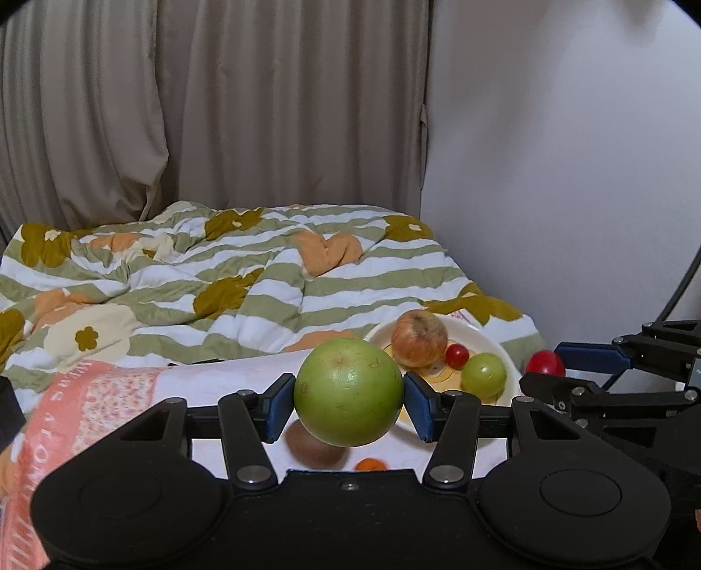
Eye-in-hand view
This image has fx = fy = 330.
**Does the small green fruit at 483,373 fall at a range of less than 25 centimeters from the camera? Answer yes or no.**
No

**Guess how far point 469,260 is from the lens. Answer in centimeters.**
116.0

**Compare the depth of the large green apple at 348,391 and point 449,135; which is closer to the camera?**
large green apple at 348,391

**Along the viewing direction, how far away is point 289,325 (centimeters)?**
72.7

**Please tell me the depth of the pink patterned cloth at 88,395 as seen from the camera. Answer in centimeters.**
31.7

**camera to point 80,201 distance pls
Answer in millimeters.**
969

